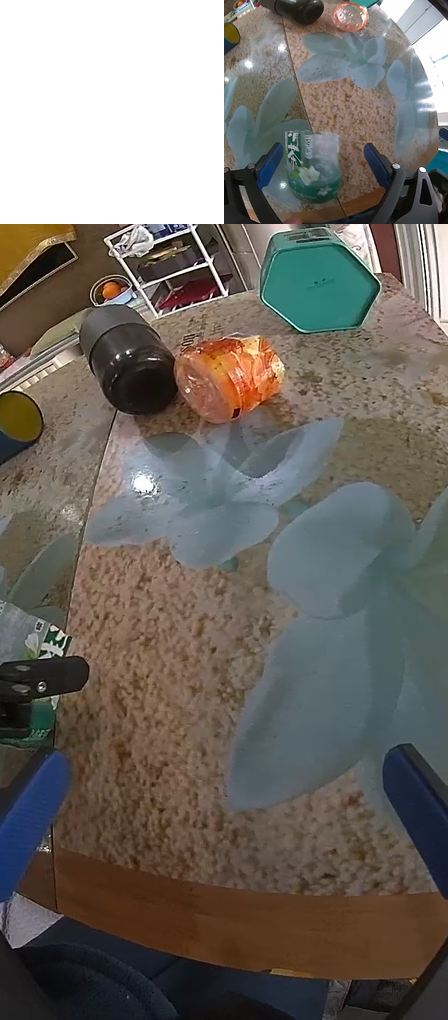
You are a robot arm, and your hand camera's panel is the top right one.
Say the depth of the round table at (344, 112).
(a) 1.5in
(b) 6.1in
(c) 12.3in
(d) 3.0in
b

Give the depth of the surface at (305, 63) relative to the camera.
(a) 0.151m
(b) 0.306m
a

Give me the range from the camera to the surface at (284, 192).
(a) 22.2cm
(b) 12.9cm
b

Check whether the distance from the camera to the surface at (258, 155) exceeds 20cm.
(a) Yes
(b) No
b

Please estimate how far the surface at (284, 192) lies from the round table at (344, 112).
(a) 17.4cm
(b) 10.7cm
a

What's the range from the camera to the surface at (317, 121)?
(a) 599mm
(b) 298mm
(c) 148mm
c

